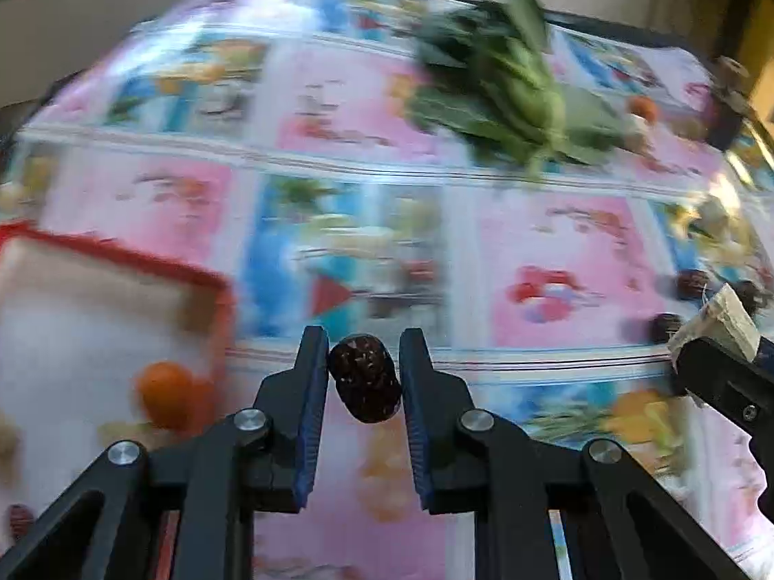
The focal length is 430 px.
I'm about to grab the dark red date. How wide is it? about 16 mm
What is the true 3D distance from the red-rimmed white tray seen at (4, 247) to the dark red date seen at (365, 378)? about 270 mm
Find the distance between the dark red date and the camera. about 103 mm
